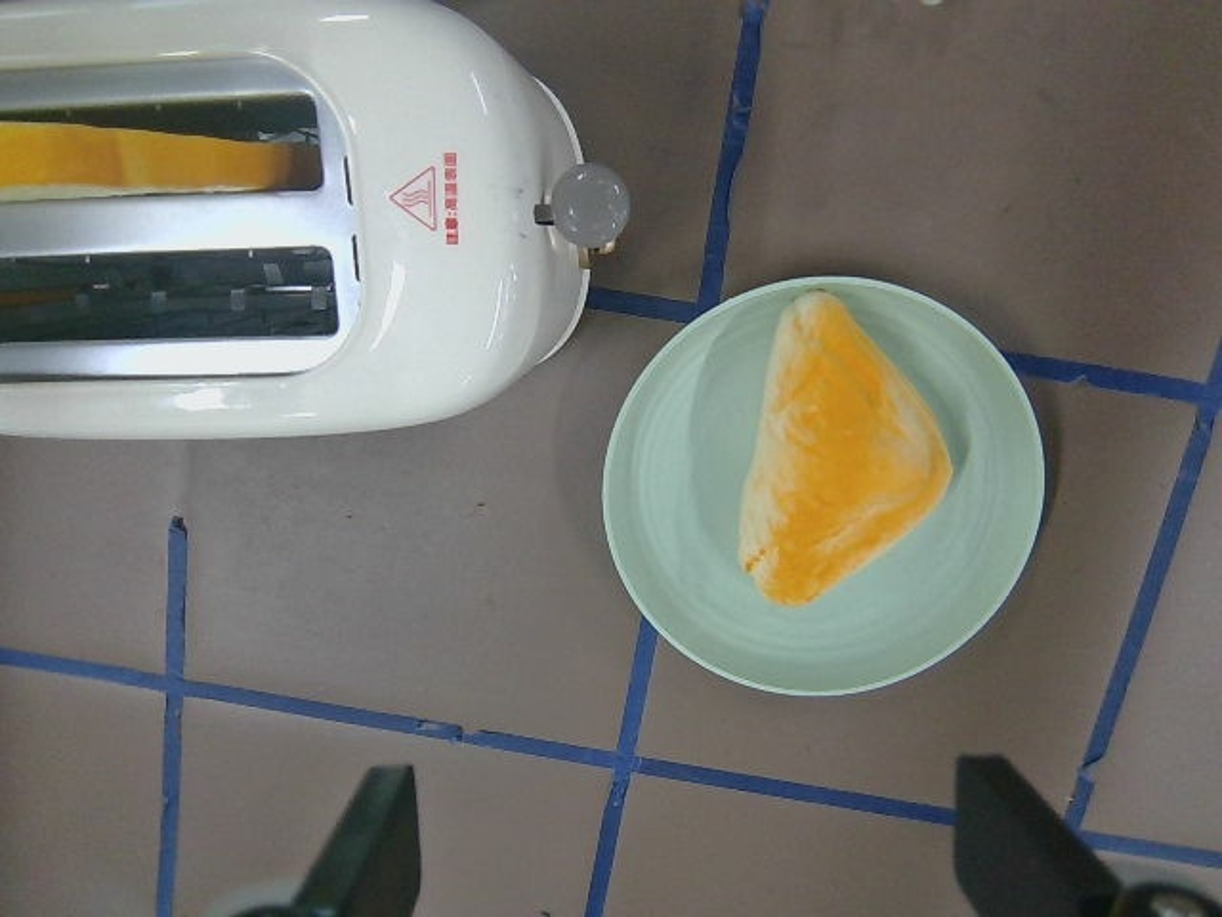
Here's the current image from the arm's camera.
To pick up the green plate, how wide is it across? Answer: 0.201 metres.
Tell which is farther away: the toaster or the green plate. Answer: The green plate.
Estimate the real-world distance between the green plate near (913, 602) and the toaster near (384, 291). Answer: 0.298 metres.
